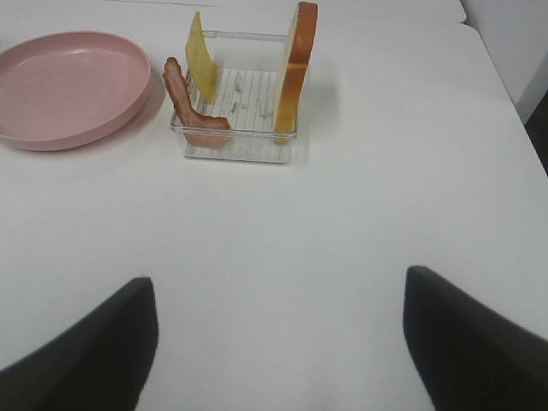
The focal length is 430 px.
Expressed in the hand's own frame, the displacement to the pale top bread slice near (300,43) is 32mm right, 57mm up and 330mm forward.
